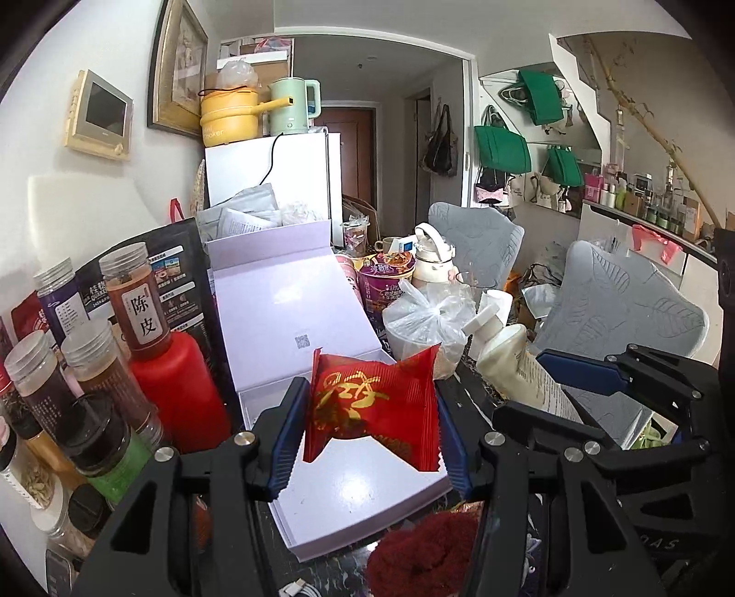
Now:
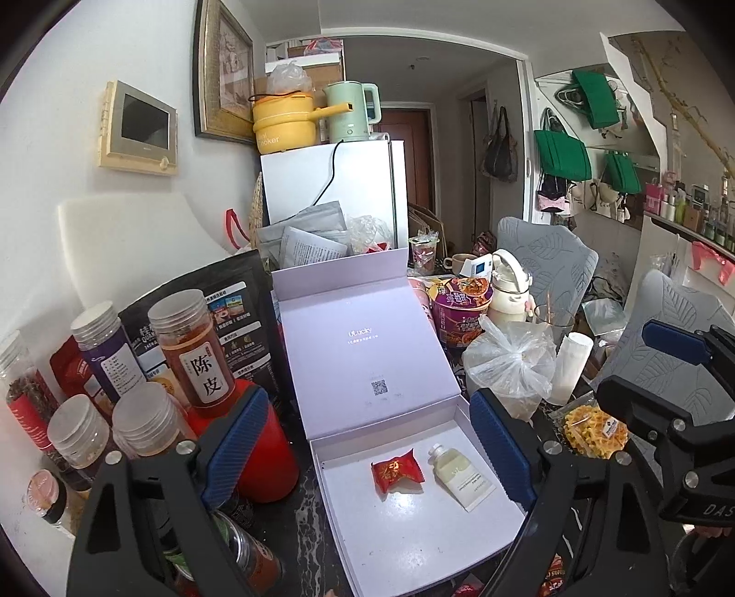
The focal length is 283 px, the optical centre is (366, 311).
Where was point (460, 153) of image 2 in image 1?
[403, 150]
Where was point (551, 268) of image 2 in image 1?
[478, 245]
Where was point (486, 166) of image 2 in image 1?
[426, 161]
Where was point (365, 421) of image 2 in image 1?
[290, 372]
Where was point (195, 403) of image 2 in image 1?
[133, 345]
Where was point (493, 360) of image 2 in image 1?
[410, 315]
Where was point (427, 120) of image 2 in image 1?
[372, 119]
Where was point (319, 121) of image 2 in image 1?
[262, 116]
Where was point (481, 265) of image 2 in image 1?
[409, 244]
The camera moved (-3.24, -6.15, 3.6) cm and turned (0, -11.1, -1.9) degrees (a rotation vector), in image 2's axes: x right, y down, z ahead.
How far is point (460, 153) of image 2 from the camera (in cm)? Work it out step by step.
Same point in image 1: (403, 150)
Lens distortion: too large to triangulate
Depth ≈ 278.3 cm
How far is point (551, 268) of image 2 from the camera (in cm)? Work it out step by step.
Same point in image 1: (478, 245)
Lens distortion: too large to triangulate
Depth ≈ 66.7 cm
